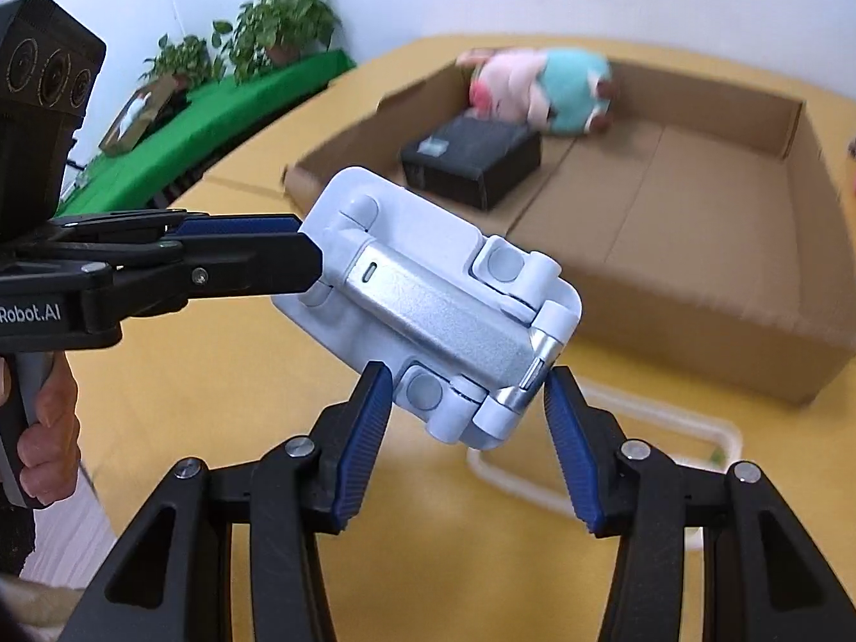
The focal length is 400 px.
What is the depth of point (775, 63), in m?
0.61
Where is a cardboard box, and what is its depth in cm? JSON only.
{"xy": [696, 229], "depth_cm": 29.8}
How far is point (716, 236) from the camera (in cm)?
28.9
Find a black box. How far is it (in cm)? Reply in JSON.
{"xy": [472, 163], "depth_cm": 32.9}
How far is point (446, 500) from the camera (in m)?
0.19
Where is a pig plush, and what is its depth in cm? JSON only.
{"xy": [561, 90], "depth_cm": 38.3}
